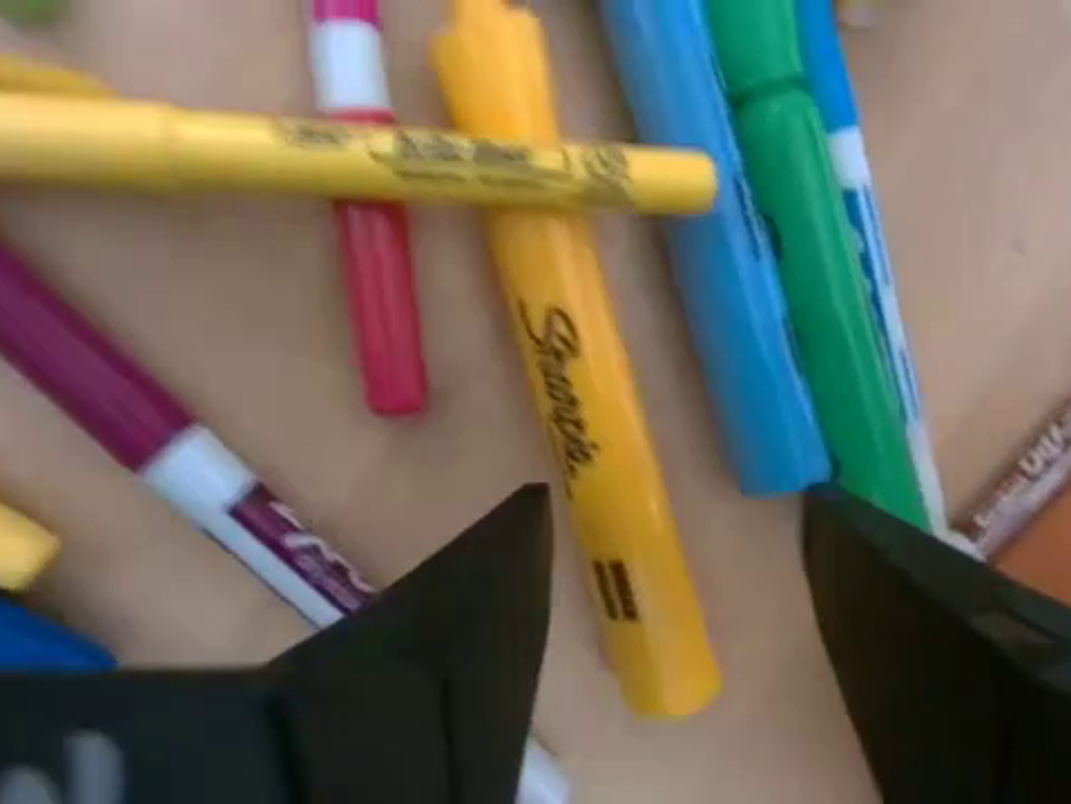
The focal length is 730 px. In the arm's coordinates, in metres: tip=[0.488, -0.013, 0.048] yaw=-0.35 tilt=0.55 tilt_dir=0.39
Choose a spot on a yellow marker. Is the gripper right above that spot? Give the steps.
Yellow marker: at (565, 425)
Going straight down, the gripper lands at: (623, 511)
Gap right in the picture: about -0.010 m
Gap up in the picture: about 0.015 m
Picture right, in the arm's axes = (cos(yaw), sin(yaw)) = (cos(-0.35), sin(-0.35)) = (0.939, -0.343)
Picture up, in the arm's axes = (-sin(yaw), cos(yaw)) = (0.343, 0.939)
Move = gap right * picture right + gap up * picture up = -0.010 * (0.939, -0.343) + 0.015 * (0.343, 0.939) = (-0.004, 0.018) m
New position = tip + move = (0.488, -0.013) + (-0.004, 0.018) = (0.484, 0.005) m
Distance to move = sqrt((-0.004)^2 + 0.018^2) = 0.018 m
Lined up (within 0.02 m)? 0.018 < 0.02, so yes
